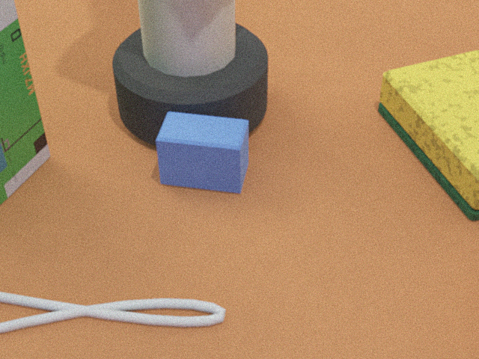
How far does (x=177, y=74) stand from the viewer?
34.2 centimetres

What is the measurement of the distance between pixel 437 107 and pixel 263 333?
5.34 inches

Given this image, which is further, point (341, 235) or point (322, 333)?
point (341, 235)

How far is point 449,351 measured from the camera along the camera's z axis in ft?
0.894

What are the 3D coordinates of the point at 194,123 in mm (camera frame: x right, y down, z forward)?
(-20, -24, 328)

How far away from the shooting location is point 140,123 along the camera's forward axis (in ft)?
1.148

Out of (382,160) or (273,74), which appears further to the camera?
(273,74)

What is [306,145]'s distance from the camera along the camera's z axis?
1.179ft

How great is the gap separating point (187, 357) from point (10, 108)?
0.428 feet

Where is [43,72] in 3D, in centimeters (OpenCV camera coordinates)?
(-10.7, -5.8, 40.7)

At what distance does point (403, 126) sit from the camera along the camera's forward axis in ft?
1.165

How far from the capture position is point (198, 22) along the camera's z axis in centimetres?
32.4

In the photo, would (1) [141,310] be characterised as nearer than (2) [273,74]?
Yes

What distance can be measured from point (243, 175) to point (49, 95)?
0.403ft

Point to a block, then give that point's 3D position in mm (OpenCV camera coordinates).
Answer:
(203, 152), at (-16, -12, 321)

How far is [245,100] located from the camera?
1.131 feet

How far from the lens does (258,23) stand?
0.443m

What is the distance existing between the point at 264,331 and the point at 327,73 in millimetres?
173
